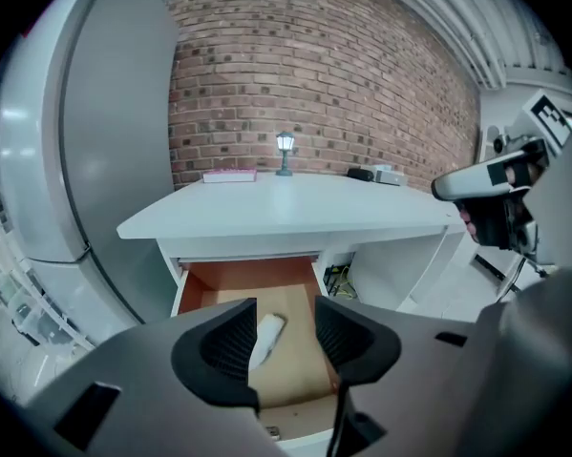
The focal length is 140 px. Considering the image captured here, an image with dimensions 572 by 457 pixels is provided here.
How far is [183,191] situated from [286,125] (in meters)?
0.566

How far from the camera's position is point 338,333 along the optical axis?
0.251ft

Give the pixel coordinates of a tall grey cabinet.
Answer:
[87,150]

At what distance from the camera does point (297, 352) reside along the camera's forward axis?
25.8 cm

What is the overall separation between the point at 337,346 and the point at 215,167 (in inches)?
30.39

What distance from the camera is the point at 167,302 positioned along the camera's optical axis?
0.429m

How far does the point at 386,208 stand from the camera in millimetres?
259

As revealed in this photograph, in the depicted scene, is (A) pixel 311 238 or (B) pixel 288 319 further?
(B) pixel 288 319

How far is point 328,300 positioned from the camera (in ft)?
0.322

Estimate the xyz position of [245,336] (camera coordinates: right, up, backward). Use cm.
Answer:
(-3.0, -8.1, -9.1)

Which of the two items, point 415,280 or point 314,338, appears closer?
point 314,338

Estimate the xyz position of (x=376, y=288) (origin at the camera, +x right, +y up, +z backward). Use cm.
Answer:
(52.6, -34.9, -72.2)

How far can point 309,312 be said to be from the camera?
0.330 m

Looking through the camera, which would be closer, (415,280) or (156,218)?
(156,218)

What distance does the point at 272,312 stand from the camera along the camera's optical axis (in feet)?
1.056

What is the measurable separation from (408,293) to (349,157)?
30.17 inches

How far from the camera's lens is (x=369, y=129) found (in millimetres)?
681

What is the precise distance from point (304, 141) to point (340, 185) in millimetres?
367

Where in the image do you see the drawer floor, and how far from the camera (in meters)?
(292, 311), 0.329 meters
